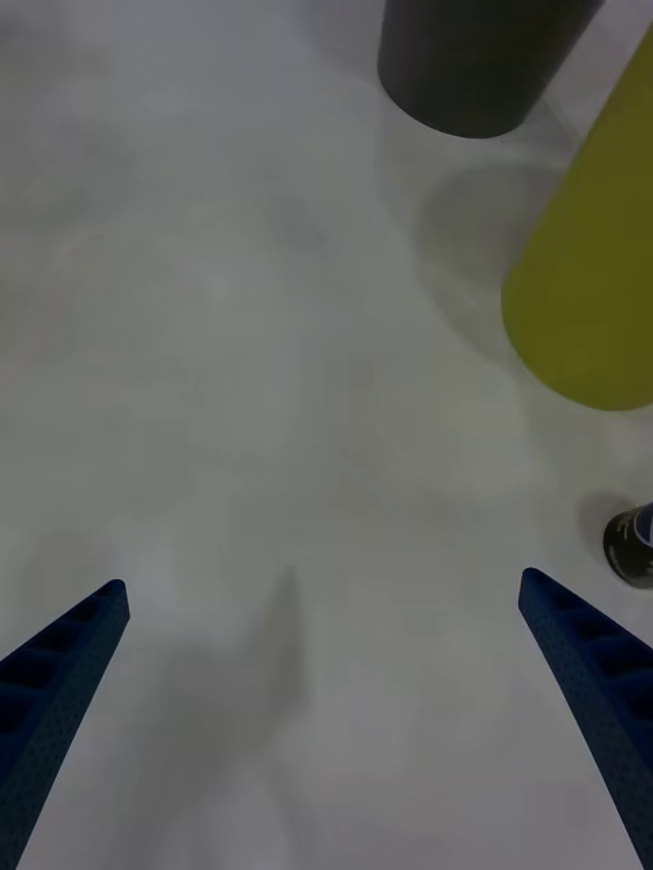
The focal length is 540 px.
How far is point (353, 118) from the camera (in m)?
0.47
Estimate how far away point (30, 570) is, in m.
0.29
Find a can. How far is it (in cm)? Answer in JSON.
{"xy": [631, 545], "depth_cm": 32.9}
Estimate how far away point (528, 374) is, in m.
0.40
